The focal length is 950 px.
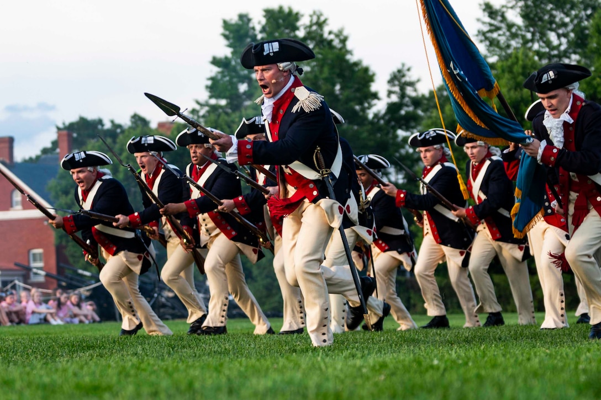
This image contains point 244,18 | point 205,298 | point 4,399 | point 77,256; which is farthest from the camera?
point 244,18

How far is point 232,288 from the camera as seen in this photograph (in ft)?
38.0

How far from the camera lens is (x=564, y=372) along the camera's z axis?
197 inches

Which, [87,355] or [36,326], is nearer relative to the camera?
[87,355]

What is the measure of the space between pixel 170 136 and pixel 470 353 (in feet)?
162

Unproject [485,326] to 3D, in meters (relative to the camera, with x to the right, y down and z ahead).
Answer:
(2.26, 1.55, 11.62)

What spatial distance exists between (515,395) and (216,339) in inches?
205

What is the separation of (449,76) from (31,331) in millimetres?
10067

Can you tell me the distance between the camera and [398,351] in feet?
21.8

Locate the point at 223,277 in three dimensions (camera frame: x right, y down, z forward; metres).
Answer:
(-0.91, 0.91, 11.16)

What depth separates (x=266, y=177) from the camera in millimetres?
10844

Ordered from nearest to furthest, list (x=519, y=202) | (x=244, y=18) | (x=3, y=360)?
(x=3, y=360), (x=519, y=202), (x=244, y=18)

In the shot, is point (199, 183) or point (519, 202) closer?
point (519, 202)

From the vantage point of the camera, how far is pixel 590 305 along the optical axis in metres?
8.14

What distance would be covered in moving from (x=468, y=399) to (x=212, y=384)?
128 cm

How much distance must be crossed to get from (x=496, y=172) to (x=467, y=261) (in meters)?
1.26

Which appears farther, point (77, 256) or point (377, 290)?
point (77, 256)

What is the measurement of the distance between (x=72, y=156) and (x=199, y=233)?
5.94 feet

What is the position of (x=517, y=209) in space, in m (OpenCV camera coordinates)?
(2.00, 0.09, 8.73)

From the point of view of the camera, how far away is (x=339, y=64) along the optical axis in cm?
4472

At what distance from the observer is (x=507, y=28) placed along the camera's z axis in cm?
4841

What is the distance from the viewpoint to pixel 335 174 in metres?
7.46

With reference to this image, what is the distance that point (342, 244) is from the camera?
10047mm
